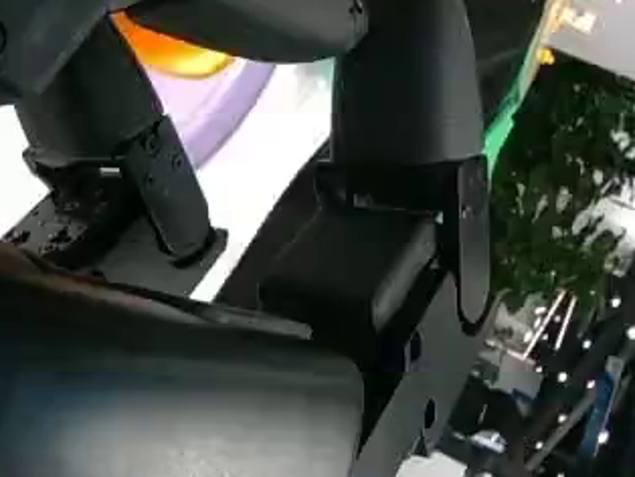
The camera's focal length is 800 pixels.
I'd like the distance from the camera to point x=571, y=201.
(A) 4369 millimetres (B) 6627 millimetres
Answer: A
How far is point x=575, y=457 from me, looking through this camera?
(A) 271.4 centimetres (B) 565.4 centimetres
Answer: B
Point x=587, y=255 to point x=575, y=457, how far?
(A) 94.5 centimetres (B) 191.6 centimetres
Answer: B
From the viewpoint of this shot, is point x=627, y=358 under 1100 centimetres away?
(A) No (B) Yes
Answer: B
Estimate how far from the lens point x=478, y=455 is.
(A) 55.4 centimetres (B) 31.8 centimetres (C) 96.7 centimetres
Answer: C
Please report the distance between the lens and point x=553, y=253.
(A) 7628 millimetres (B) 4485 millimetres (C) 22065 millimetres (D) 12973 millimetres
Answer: B
